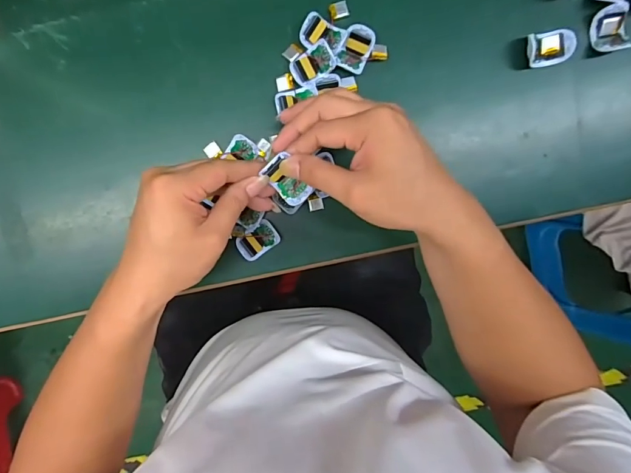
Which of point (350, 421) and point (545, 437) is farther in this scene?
point (545, 437)

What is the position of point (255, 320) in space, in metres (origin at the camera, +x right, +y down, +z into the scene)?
(-0.075, 0.103, 0.495)

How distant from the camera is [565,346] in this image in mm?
368

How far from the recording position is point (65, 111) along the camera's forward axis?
0.382 metres

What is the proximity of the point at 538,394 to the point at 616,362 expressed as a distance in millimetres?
1210

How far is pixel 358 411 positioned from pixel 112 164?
0.331 m

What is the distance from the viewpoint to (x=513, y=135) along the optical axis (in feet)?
1.472

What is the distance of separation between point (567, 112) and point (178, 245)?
0.406m

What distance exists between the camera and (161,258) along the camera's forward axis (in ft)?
0.928

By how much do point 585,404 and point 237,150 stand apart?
36.7 cm

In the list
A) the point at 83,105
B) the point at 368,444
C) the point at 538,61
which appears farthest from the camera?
the point at 538,61

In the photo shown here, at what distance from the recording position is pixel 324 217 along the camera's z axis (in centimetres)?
43.0

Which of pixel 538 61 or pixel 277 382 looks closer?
pixel 277 382

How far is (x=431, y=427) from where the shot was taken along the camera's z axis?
28.3 cm

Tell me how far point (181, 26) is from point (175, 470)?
1.283 ft

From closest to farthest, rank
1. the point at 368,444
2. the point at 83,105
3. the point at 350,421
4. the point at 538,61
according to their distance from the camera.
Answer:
the point at 368,444
the point at 350,421
the point at 83,105
the point at 538,61

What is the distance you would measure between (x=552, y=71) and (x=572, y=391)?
0.300 m

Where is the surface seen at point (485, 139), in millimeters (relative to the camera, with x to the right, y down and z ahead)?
(170, -99, 448)

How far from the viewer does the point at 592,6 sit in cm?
44.0

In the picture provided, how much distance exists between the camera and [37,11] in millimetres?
374

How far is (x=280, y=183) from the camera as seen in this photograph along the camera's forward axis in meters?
0.340

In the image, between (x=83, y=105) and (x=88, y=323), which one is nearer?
(x=88, y=323)

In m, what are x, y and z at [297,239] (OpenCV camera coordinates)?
(-0.021, 0.003, 0.431)
